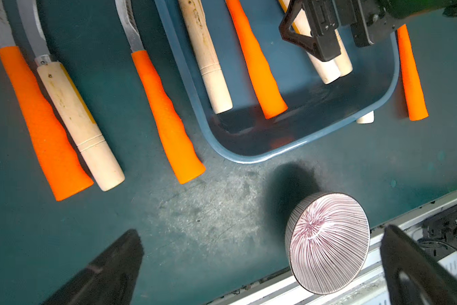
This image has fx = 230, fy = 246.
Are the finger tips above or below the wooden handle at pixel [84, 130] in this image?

The finger tips appear below the wooden handle at pixel [84, 130] in the image.

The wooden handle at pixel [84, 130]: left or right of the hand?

Hmm, left.

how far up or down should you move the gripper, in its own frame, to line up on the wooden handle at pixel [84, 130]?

Move the gripper 2.2 cm down.

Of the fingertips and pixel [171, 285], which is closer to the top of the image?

The fingertips are closer to the top edge than pixel [171, 285].

